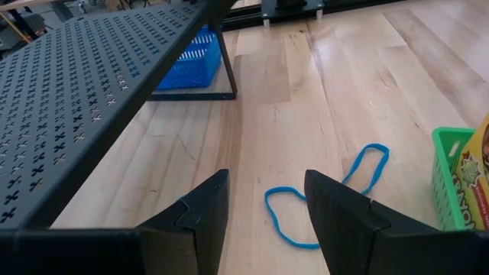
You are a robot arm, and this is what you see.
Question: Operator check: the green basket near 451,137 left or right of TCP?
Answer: right

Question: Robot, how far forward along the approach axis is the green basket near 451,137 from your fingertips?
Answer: about 8.3 centimeters

